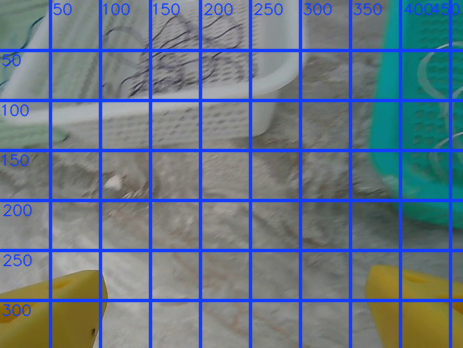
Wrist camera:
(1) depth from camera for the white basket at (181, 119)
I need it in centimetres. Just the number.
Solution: 25.0
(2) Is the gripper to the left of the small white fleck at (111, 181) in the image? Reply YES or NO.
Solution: NO
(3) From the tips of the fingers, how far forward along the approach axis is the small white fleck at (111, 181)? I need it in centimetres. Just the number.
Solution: 20.9
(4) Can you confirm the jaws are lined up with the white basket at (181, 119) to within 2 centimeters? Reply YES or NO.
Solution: NO
